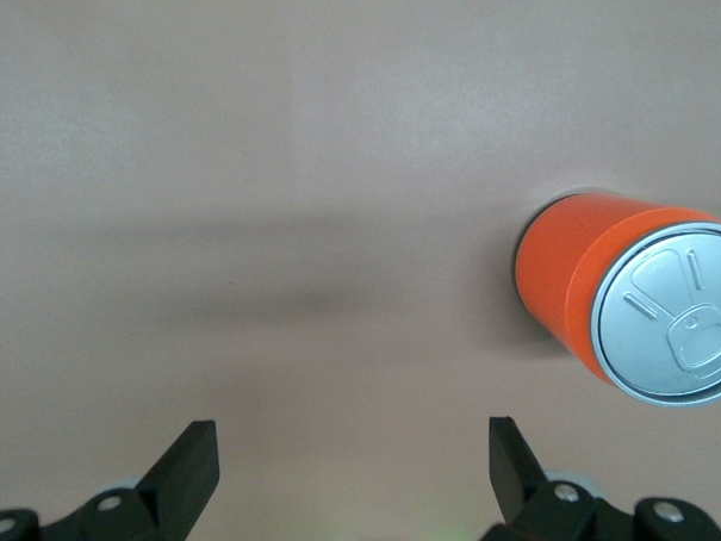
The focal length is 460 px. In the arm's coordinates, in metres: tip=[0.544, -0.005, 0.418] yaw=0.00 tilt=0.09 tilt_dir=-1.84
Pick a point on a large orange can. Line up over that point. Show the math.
Large orange can: pixel (621, 309)
Going straight down, the gripper lands at: (380, 237)
Error right in the picture ≈ 0.207 m
Error up in the picture ≈ -0.030 m
Picture right, in the arm's axes = (cos(yaw), sin(yaw)) = (cos(0.00), sin(0.00)) = (1.000, 0.000)
Picture up, in the arm's axes = (-sin(yaw), cos(yaw)) = (0.000, 1.000)
Move = error right × picture right + error up × picture up = 0.207 × (1.000, 0.000) + (-0.030) × (0.000, 1.000) = (0.207, -0.030) m
Target = tip + move = (0.544, -0.005) + (0.207, -0.030) = (0.751, -0.035) m
Length of the move = √(0.207² + (-0.030)²) = 0.209 m
Lined up before moving (within 0.02 m)? 0.209 ≥ 0.02, so no
